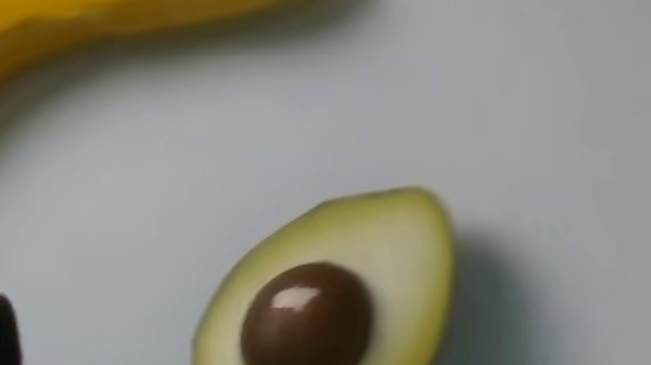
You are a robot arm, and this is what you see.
Estimate the left/right move needed to align the gripper with the halved avocado seen at <328, 330>. [cm]
3cm left.

Estimate the left/right move needed to align the gripper with the banana seen at <50, 14>. [cm]
12cm left.

Along the gripper's forward direction, how far do the fingertips have left to the banana seen at <50, 14> in cm?
23cm.

How far does the arm still need to advance before the fingertips are even with the halved avocado seen at <328, 330> in cm?
17cm.

